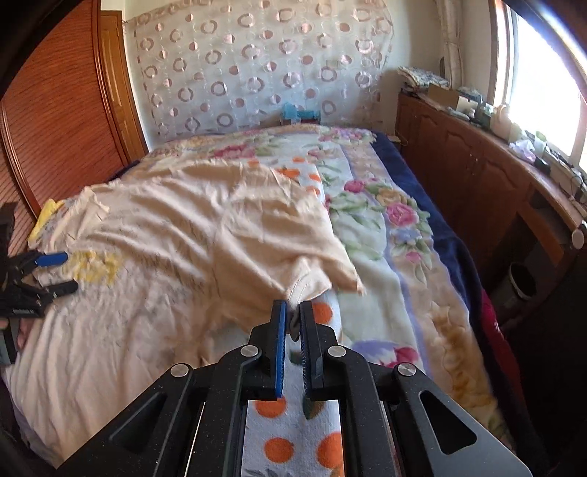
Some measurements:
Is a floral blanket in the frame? yes
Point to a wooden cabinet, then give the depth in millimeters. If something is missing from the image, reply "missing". x=477, y=176, 799 mm
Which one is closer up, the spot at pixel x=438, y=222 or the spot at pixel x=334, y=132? the spot at pixel x=438, y=222
